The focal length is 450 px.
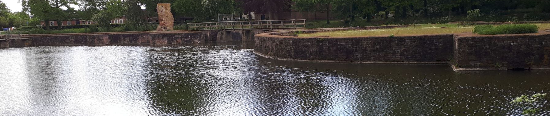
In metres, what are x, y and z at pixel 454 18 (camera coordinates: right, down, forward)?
(16.53, -3.62, 41.36)

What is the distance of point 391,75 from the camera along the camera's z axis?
15.7 m

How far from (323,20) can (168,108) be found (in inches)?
1709

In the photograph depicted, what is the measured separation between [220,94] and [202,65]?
7783 mm

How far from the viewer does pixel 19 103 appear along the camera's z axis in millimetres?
13018

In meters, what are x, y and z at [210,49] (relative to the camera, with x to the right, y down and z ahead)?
(-4.36, -0.55, 30.81)

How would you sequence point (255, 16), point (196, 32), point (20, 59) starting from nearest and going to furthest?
point (20, 59)
point (196, 32)
point (255, 16)

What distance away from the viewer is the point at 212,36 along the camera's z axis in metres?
41.5

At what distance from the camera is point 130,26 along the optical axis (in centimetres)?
5022

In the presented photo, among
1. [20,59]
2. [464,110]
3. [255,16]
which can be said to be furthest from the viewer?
[255,16]

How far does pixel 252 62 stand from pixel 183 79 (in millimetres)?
5220

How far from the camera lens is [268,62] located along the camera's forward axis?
69.8 ft

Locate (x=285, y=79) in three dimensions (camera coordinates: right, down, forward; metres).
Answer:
(0.38, 0.75, 15.81)

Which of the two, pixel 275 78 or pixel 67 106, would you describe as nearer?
pixel 67 106

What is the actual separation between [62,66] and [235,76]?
429 inches

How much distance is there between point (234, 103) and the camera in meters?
12.0

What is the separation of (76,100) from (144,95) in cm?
189

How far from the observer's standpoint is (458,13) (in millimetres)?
43721

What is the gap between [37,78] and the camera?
18.1 metres

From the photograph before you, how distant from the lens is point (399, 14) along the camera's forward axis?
46.1m

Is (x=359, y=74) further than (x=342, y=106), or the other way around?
(x=359, y=74)

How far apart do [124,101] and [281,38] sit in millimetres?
10516

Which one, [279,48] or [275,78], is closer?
[275,78]
